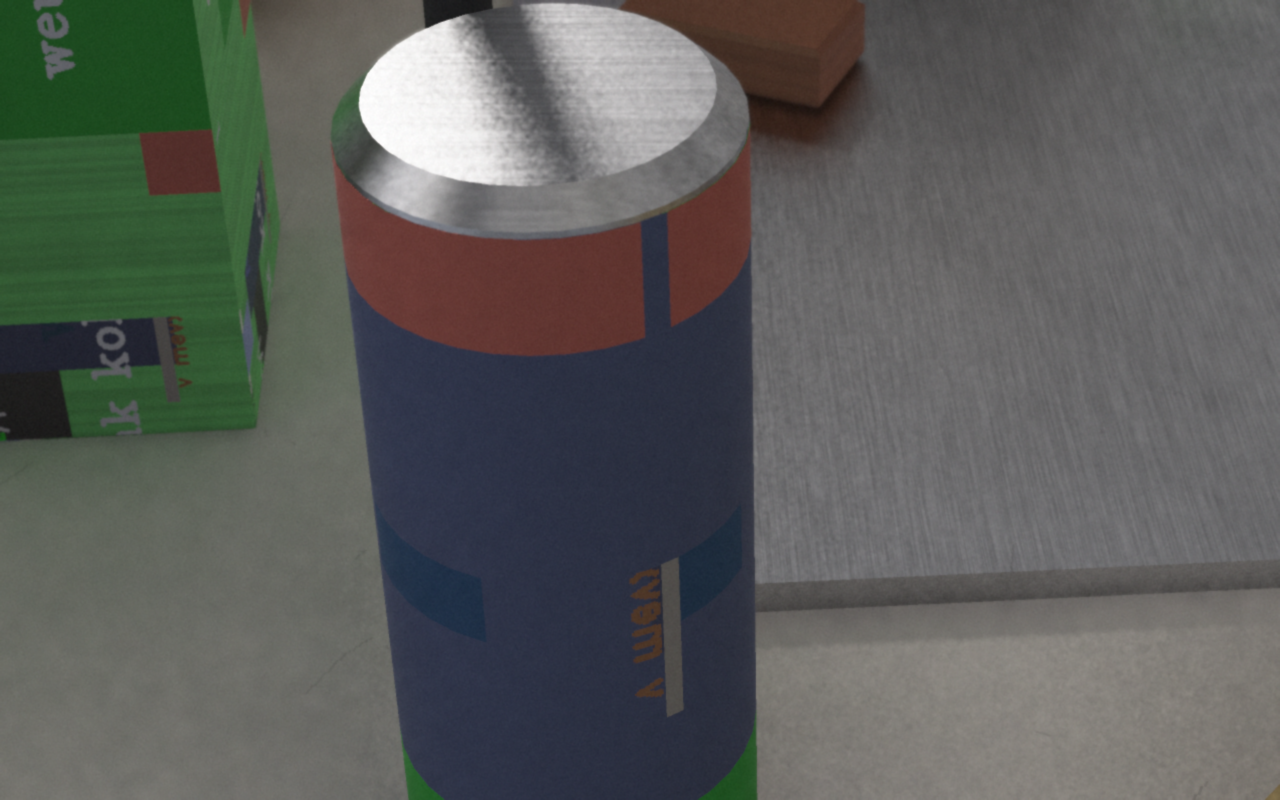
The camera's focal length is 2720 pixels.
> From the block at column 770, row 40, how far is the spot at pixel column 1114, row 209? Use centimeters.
8.4
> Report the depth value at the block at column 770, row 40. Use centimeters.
57.9
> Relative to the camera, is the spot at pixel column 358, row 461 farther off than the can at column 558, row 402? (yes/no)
yes
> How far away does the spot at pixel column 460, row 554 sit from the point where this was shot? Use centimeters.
35.8
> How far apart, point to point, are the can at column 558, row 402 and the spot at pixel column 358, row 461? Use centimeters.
16.8
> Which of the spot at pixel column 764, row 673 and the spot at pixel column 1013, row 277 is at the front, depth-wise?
spot at pixel column 764, row 673
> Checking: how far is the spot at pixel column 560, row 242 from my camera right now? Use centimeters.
32.4
